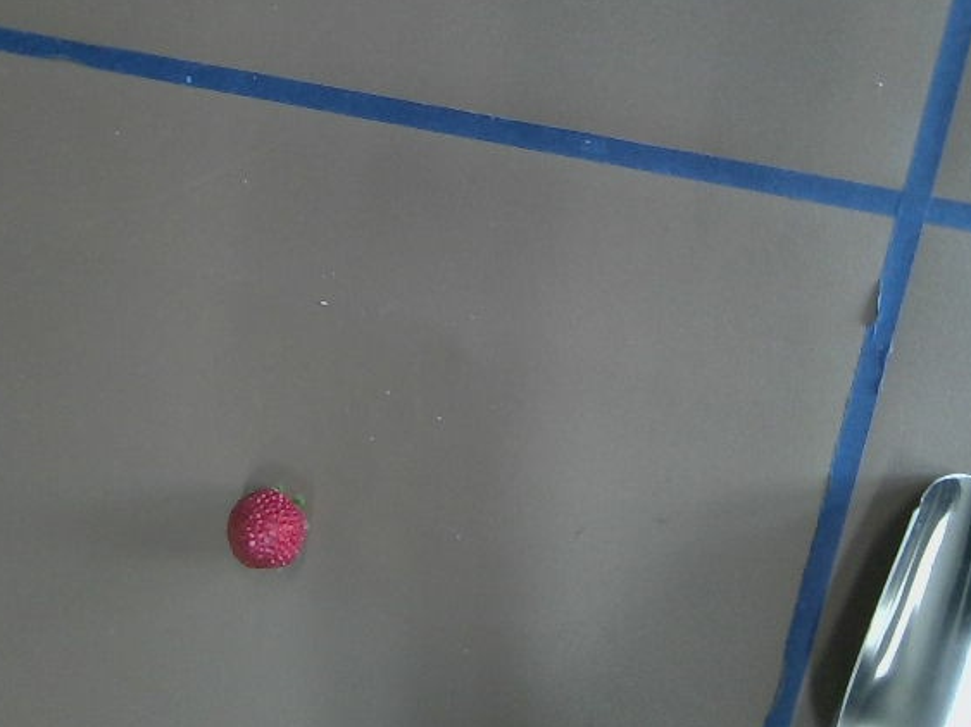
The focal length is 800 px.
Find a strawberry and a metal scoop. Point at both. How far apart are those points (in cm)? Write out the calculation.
Strawberry: pixel (269, 529), depth ≈ 31.1 cm
Metal scoop: pixel (920, 624), depth ≈ 29.2 cm
Gap across the image ≈ 24.5 cm
Depth gap = 31.1 - 29.2 = 1.9 cm
Total distance = √(gap across the image² + depth gap²) = √(24.5² + 1.9²) = 24.6 cm
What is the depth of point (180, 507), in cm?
34.1
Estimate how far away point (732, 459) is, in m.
0.310
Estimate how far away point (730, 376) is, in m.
0.308
